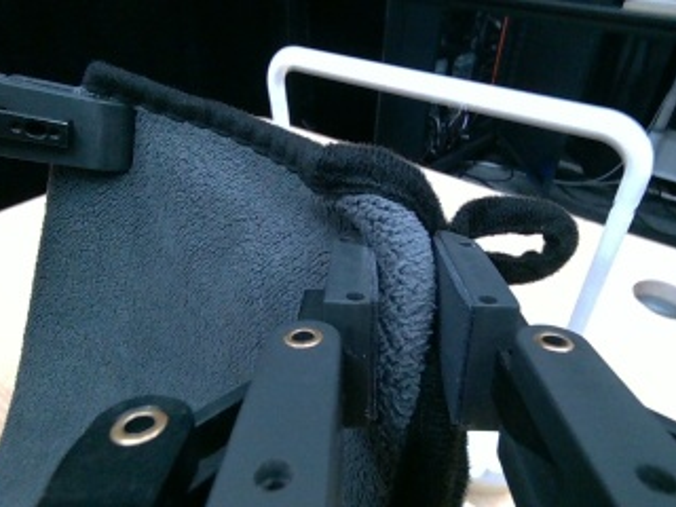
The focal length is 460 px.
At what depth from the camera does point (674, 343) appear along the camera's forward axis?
0.314 m

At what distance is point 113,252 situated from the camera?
166 millimetres

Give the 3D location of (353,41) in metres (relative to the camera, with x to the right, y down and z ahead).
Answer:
(0.049, -0.631, 1.359)

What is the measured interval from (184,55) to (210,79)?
0.116m

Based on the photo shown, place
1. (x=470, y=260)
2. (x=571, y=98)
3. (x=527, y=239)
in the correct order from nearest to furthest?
(x=470, y=260), (x=527, y=239), (x=571, y=98)

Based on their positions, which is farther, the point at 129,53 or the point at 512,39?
the point at 512,39

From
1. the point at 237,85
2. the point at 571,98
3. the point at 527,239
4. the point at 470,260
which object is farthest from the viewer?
the point at 237,85

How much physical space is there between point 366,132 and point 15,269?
1232 millimetres

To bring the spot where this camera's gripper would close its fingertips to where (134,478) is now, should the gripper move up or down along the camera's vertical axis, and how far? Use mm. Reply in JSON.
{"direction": "down", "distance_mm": 17}

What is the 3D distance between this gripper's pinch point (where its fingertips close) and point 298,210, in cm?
3.4

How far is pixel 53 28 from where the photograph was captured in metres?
1.098

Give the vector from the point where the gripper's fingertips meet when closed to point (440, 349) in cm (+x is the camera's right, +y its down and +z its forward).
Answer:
(0.4, 1.1, -2.7)

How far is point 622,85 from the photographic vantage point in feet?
5.387

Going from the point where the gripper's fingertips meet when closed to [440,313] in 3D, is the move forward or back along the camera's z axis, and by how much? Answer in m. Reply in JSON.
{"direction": "back", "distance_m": 0.026}

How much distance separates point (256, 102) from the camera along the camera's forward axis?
164.7 centimetres

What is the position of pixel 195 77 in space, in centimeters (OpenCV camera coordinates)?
(-44.0, -54.8, 144.8)

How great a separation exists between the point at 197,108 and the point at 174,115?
0.010 meters

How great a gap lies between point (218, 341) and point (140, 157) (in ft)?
0.241

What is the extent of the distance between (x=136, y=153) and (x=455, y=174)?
72.27 inches

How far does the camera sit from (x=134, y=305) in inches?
5.91

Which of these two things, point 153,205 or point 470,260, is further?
point 153,205

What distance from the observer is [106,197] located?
16.8cm

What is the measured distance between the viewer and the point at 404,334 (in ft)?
0.280

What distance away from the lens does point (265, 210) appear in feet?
0.440

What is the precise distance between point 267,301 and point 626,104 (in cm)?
198.1

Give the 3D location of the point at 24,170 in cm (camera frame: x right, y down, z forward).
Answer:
(-78.7, -21.0, 119.6)

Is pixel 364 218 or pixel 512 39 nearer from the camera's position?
pixel 364 218
